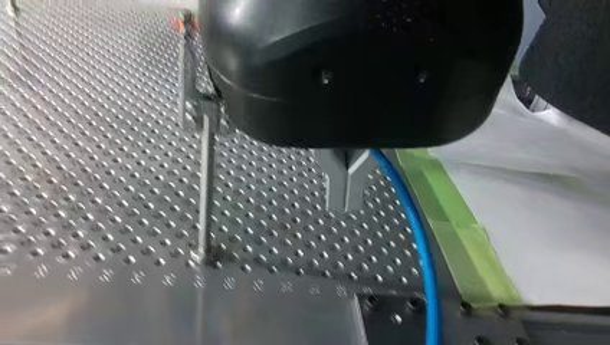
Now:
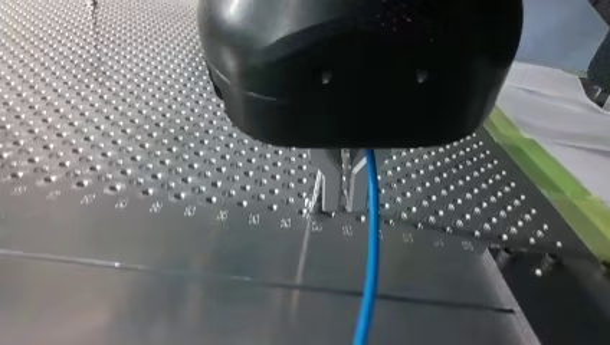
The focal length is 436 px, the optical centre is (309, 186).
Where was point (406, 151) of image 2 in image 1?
[309, 183]
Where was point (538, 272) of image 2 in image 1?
[398, 318]
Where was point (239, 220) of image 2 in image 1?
[122, 280]
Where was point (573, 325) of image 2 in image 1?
out of view
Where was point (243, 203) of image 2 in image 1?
[130, 259]
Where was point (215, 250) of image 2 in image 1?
[91, 318]
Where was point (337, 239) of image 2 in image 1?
[216, 294]
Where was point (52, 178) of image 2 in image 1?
out of view
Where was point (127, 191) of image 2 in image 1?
[13, 254]
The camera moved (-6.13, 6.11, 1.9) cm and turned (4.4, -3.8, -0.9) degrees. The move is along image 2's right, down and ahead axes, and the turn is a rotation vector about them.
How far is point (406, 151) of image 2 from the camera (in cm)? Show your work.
Same point in image 1: (309, 183)
Lens distortion: small
With the camera's turn undone = (309, 183) rotated by (-4.4, 3.8, 0.9) degrees = (338, 217)
Shift in x = 338 - 406 = -68 px
Pixels from centre = 338 - 309 = 29 px
Depth = (focal length · move right - pixels from centre · move ahead) / shift = (436 · (-6.13) - 29 · 1.9) / (-68) = (-2672.68 - 55.1) / (-68) = -2727.78 / (-68) = 40.1 cm
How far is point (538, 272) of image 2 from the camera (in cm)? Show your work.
Same point in image 1: (398, 318)
Lens distortion: small
With the camera's turn undone = (398, 318) rotated by (-4.4, 3.8, 0.9) degrees = (429, 360)
Shift in x = 429 - 538 = -109 px
Pixels from centre = 429 - 309 = 120 px
Depth = (focal length · move right - pixels from centre · move ahead) / shift = (436 · (-6.13) - 120 · 1.9) / (-109) = (-2672.68 - 228) / (-109) = -2900.68 / (-109) = 26.6 cm
